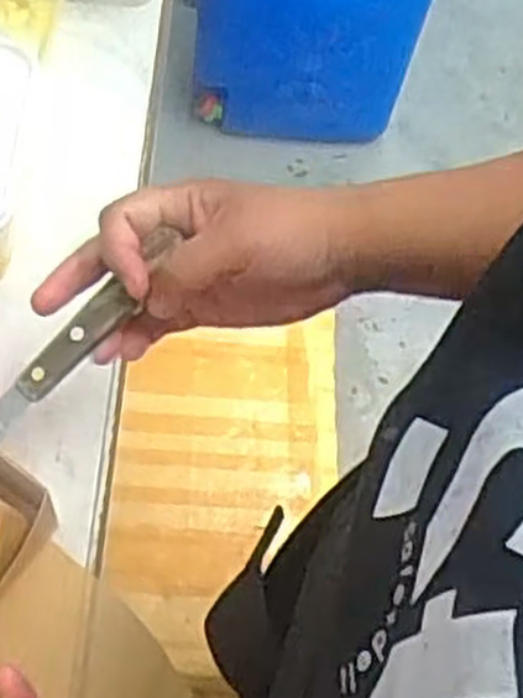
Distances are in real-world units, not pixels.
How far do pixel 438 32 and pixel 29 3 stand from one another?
1210mm

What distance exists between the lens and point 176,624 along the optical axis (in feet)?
2.69

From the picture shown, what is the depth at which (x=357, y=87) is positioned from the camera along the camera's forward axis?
1.56 metres

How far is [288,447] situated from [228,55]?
79.3cm

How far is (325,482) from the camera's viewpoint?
91.6cm

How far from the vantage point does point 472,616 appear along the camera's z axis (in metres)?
0.18

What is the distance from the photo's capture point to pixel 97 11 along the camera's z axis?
699 millimetres

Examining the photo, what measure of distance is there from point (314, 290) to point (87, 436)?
18.1 centimetres

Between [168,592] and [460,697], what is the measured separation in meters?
0.68

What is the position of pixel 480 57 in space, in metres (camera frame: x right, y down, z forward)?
(0.397, -0.531, 1.771)

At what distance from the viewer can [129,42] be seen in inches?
28.64

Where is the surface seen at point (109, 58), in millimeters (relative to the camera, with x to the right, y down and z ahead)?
(-119, -228, 736)

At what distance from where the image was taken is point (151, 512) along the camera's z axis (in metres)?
0.86

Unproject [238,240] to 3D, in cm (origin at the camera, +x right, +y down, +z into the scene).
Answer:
(-1.0, -4.6, 40.8)

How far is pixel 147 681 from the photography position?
52.3cm

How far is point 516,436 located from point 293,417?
72.1 centimetres

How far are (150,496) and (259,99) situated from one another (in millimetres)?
879

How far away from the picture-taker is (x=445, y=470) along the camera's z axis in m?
0.22
